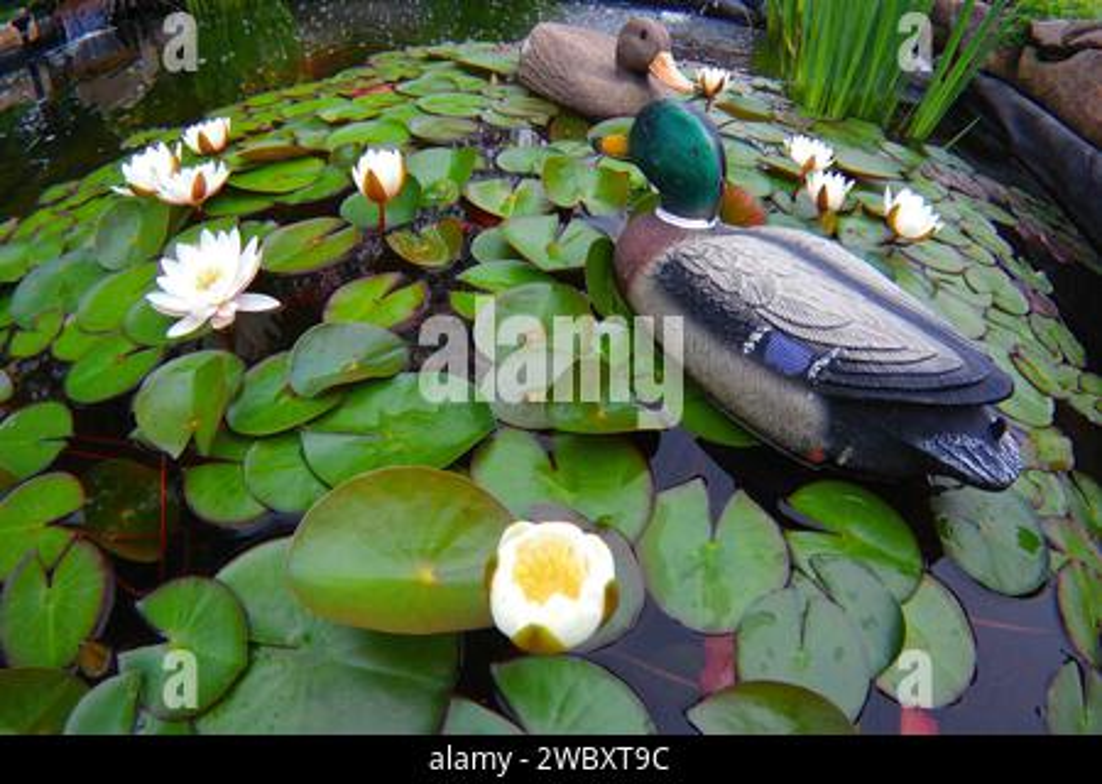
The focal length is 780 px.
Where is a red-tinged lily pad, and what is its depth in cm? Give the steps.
Pixel: (400, 552)
Endpoints: (287, 567), (498, 540)
Apparent span = sqrt((498 - 287)^2 + (567 - 540)^2) = 213 px
Real span ≈ 13.4 cm
Distance = focal length * real span / apparent span = 780 * 13.4 / 213 = 49.1 cm
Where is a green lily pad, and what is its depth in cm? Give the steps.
Pixel: (324, 667)
Endpoints: (219, 579), (446, 706)
Apparent span = sqrt((446 - 219)^2 + (706 - 579)^2) = 260 px
Real span ≈ 16.0 cm
Distance = focal length * real span / apparent span = 780 * 16.0 / 260 = 48.0 cm
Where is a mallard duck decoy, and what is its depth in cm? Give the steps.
Pixel: (806, 327)
Endpoints: (630, 155), (997, 488)
Apparent span = sqrt((997 - 630)^2 + (488 - 155)^2) = 496 px
Real span ≈ 36.5 cm
Distance = focal length * real span / apparent span = 780 * 36.5 / 496 = 57.4 cm
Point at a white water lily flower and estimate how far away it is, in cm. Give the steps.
Pixel: (552, 586)
Endpoints: (542, 652), (559, 523)
Apparent span = sqrt((559 - 542)^2 + (652 - 523)^2) = 130 px
Real span ≈ 7.3 cm
Distance = focal length * real span / apparent span = 780 * 7.3 / 130 = 43.8 cm
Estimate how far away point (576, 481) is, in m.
0.584
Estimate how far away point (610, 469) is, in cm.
59.1
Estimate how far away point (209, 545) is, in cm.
56.8
